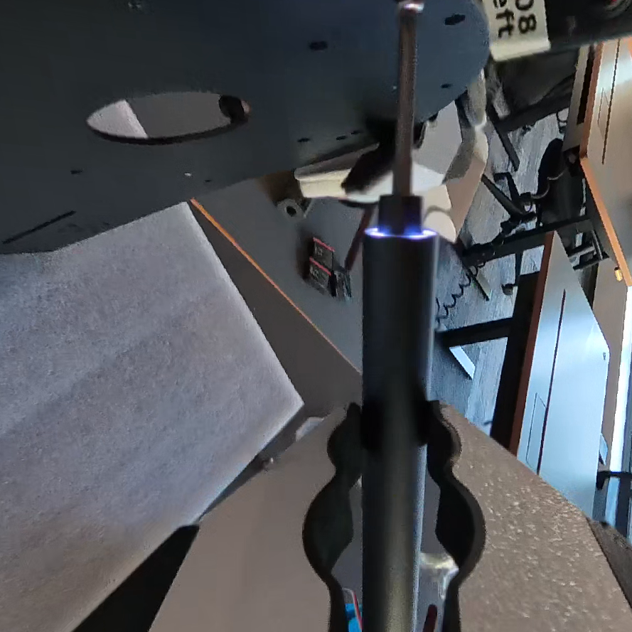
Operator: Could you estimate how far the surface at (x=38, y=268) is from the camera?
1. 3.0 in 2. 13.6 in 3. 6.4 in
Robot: 2.
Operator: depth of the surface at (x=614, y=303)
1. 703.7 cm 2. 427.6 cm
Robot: 2.
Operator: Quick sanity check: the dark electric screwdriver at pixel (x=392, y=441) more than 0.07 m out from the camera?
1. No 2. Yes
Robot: 2.
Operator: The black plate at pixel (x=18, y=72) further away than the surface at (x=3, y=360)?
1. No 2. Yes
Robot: 1.
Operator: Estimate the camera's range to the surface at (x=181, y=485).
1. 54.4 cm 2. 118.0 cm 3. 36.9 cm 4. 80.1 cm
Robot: 3.
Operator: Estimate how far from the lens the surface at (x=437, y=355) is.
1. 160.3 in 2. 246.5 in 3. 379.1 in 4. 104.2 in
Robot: 4.
